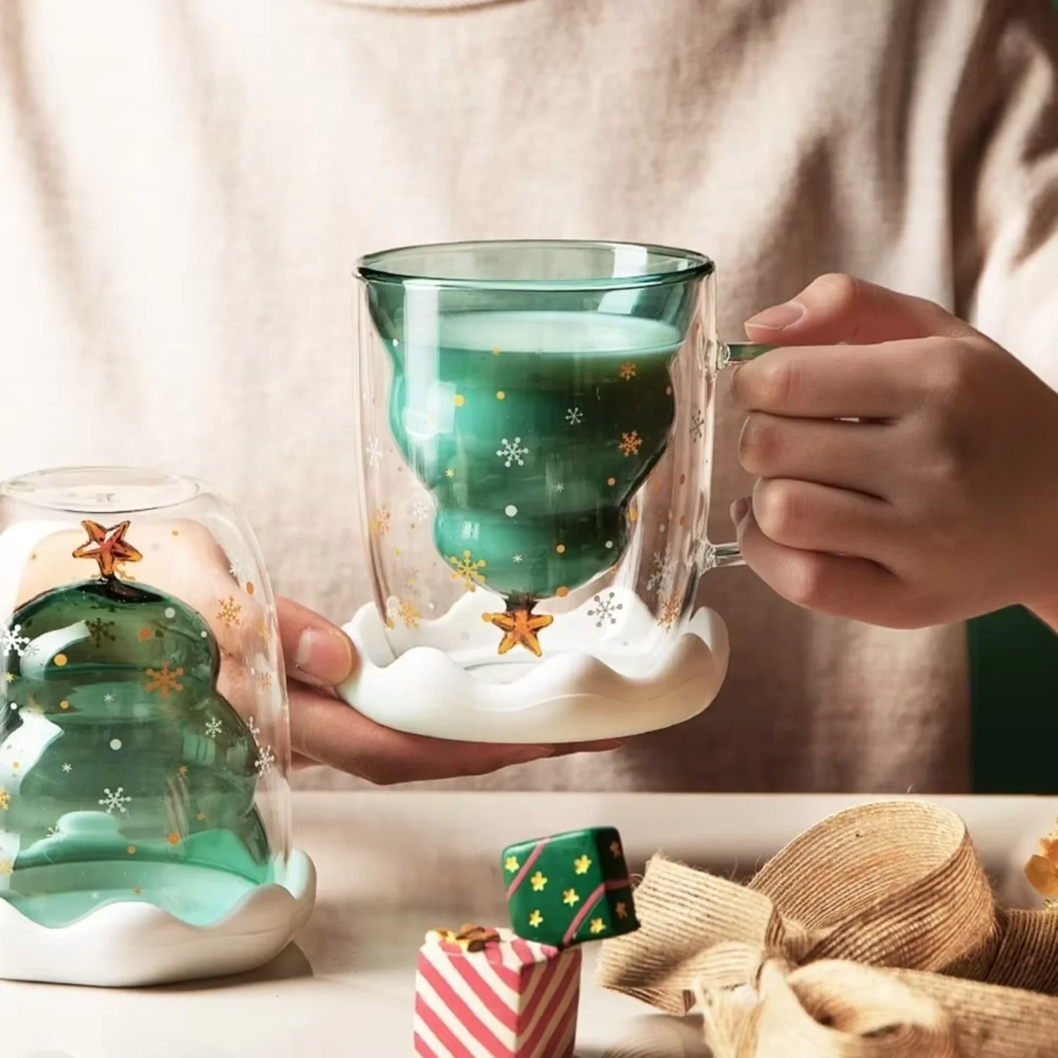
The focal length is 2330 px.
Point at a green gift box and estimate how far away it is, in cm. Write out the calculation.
Pixel: (569, 888)
Endpoints: (506, 884), (630, 889)
Span in the image = sqrt((630 - 506)^2 + (889 - 884)^2) = 124 px
Real span ≈ 2.6 cm
Distance from the camera = focal length * real span / span in the image = 2330 * 2.6 / 124 = 48.9 cm
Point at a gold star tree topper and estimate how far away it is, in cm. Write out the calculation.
Pixel: (107, 547)
Endpoints: (84, 531), (140, 558)
Span in the image = sqrt((140 - 84)^2 + (558 - 531)^2) = 62 px
Real span ≈ 1.4 cm
Distance from the camera = focal length * real span / span in the image = 2330 * 1.4 / 62 = 52.6 cm
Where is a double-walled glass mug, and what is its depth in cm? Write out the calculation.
Pixel: (537, 487)
Endpoints: (532, 740), (541, 241)
Span in the image = sqrt((541 - 532)^2 + (740 - 241)^2) = 499 px
Real span ≈ 12.3 cm
Distance from the camera = focal length * real span / span in the image = 2330 * 12.3 / 499 = 57.4 cm
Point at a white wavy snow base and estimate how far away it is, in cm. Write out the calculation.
Pixel: (546, 687)
Endpoints: (340, 690), (727, 664)
Span in the image = sqrt((727 - 340)^2 + (690 - 664)^2) = 388 px
Real span ≈ 9.6 cm
Distance from the camera = focal length * real span / span in the image = 2330 * 9.6 / 388 = 57.6 cm
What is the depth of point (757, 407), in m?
0.596
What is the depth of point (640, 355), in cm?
56.0
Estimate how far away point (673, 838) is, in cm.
64.2
